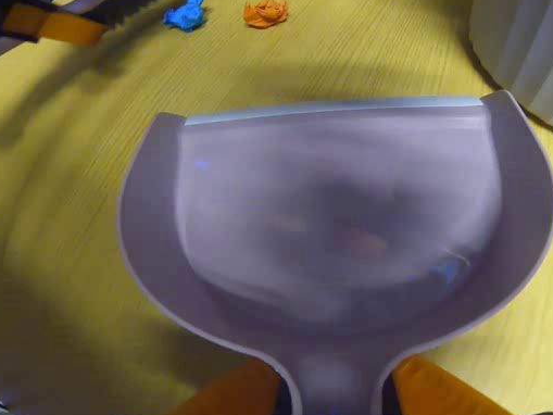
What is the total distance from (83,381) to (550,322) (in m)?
0.282

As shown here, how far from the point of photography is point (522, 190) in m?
0.132

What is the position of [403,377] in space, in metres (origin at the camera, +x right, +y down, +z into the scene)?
(0.042, 0.069, 0.103)

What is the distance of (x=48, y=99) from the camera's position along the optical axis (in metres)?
0.314

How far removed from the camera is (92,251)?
0.706 feet

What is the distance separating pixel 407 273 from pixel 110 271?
179mm

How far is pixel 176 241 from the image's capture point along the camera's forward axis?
0.174 metres

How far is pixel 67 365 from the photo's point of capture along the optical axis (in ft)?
0.603

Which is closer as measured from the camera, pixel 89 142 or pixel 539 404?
pixel 539 404

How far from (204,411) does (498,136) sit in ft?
0.649

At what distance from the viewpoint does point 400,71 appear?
0.220 m

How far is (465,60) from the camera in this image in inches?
8.35

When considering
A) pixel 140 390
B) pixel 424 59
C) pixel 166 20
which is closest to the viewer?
pixel 140 390

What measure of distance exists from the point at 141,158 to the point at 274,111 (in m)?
0.080

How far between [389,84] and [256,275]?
16.7 centimetres

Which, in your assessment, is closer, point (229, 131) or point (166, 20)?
point (229, 131)

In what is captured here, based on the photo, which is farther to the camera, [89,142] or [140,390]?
[89,142]

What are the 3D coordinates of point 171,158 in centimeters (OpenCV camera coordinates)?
(-6.1, -3.1, 19.3)

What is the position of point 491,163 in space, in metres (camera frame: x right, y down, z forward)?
(0.114, -0.026, 0.159)

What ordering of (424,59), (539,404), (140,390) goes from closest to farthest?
(539,404) < (140,390) < (424,59)

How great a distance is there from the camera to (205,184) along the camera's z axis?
189mm

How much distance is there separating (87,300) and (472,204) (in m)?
0.241

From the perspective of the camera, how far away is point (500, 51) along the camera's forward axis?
0.549 ft
